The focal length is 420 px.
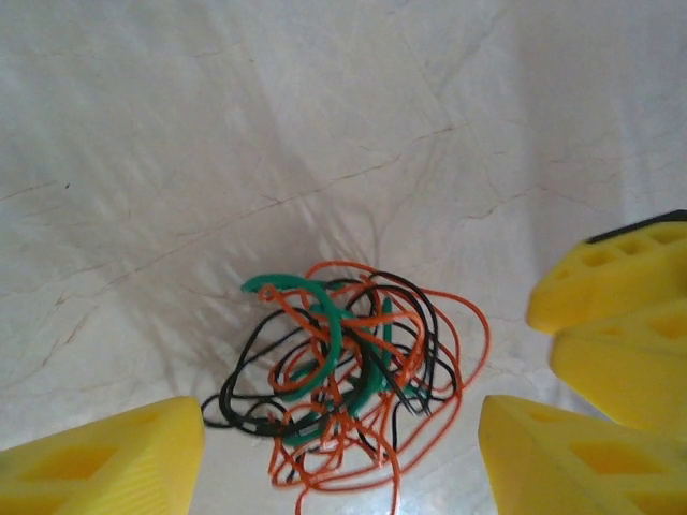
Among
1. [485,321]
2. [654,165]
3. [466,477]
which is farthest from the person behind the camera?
[654,165]

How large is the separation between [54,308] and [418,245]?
5.74 inches

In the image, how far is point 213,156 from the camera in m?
0.14

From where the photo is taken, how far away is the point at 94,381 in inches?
5.14

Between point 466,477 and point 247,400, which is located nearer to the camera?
point 247,400

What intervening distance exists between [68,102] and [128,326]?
68mm

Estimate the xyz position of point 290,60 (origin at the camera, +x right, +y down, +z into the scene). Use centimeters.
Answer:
(-1.7, -7.1, 14.9)

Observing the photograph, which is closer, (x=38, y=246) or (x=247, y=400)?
(x=38, y=246)

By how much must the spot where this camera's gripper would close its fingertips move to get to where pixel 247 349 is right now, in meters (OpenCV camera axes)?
(-0.034, -0.002, 0.064)

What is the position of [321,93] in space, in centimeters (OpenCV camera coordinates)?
(-0.6, -6.2, 15.9)

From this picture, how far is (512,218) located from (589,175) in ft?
0.29

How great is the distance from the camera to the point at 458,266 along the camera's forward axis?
0.22 meters

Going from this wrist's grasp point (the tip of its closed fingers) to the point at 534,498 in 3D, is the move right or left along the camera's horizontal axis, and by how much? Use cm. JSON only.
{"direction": "right", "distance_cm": 3.2}

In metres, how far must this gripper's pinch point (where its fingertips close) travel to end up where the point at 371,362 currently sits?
0.06

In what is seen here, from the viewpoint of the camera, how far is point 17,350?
0.12m

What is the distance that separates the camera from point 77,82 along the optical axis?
115mm

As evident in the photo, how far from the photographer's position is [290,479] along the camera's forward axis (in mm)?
173

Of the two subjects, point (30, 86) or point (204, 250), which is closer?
point (30, 86)

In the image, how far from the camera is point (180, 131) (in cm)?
13.3

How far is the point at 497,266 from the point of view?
0.24 meters

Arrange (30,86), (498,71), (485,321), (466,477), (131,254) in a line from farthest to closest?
1. (466,477)
2. (485,321)
3. (498,71)
4. (131,254)
5. (30,86)

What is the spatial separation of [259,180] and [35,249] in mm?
70

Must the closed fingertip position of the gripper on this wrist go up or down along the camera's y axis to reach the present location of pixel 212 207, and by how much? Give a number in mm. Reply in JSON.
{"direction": "up", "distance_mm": 53}

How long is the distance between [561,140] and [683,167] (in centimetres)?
21.0

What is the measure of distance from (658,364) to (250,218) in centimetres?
12.7

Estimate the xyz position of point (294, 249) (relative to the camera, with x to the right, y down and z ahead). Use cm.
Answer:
(-1.6, -0.4, 16.3)

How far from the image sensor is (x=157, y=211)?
0.436 feet
